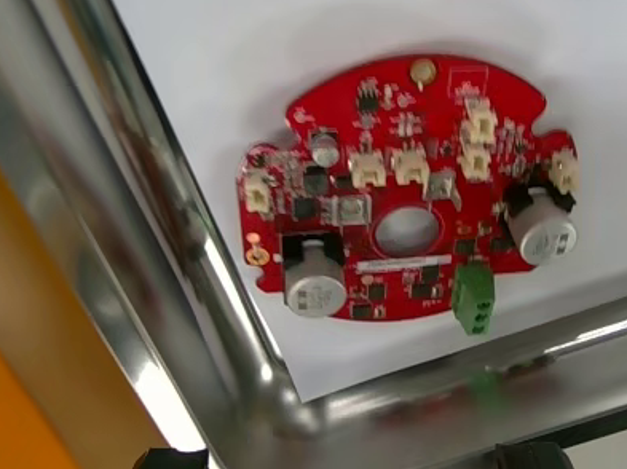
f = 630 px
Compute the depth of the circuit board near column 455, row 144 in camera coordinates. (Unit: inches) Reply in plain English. From where the picture was taken, the circuit board near column 455, row 144 is about 6.3 inches away.
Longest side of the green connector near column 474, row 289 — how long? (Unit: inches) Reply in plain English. The overall length of the green connector near column 474, row 289 works out to 0.8 inches.
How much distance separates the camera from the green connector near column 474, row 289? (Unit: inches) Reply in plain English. From the lens, the green connector near column 474, row 289 is about 7.1 inches away.
